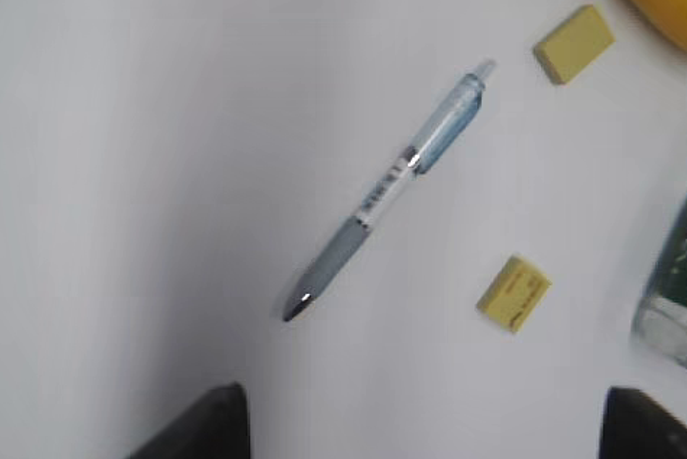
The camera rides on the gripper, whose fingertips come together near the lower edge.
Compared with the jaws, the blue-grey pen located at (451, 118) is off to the right.
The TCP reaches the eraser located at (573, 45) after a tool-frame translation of 7.1 cm to the right, 4.2 cm up and 23.4 cm forward.
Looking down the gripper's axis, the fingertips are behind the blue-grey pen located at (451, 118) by 21.5 cm.
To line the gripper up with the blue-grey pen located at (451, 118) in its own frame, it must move 1.3 cm up.
